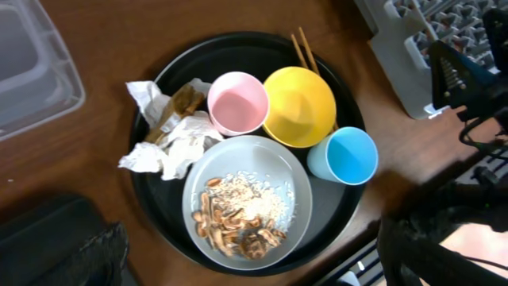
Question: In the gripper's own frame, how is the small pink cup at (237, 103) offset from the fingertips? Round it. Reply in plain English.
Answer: Move the gripper 2 cm to the left, 4 cm down and 29 cm forward.

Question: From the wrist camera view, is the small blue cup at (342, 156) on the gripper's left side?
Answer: no

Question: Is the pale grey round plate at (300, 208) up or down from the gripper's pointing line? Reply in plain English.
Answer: Move down.

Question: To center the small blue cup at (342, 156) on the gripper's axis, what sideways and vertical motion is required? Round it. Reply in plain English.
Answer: To line the gripper up with the small blue cup at (342, 156) in its own frame, it should move 14 cm to the right and 12 cm down.

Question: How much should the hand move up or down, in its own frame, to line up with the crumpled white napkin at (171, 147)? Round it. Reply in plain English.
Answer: Go 8 cm down.

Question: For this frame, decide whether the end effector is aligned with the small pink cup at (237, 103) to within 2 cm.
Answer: no

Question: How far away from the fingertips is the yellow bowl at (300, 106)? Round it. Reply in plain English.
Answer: It measures 35 cm.

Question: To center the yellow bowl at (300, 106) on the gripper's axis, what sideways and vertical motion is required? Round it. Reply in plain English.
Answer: To center the yellow bowl at (300, 106) on the tool axis, the gripper moves 8 cm to the right and 6 cm down.

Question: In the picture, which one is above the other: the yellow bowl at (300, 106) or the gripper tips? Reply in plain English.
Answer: In the picture, the yellow bowl at (300, 106) is above the gripper tips.

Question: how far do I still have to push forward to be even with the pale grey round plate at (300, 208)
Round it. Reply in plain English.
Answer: Approx. 24 cm.

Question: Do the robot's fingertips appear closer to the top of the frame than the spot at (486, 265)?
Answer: Yes.

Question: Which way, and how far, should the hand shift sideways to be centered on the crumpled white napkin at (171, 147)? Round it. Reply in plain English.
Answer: It comes to 10 cm to the left.

